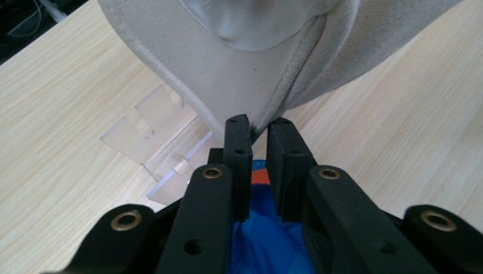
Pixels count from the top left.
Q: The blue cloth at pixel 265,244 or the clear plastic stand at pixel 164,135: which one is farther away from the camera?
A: the clear plastic stand
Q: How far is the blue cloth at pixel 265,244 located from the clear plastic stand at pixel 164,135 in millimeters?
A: about 140 mm
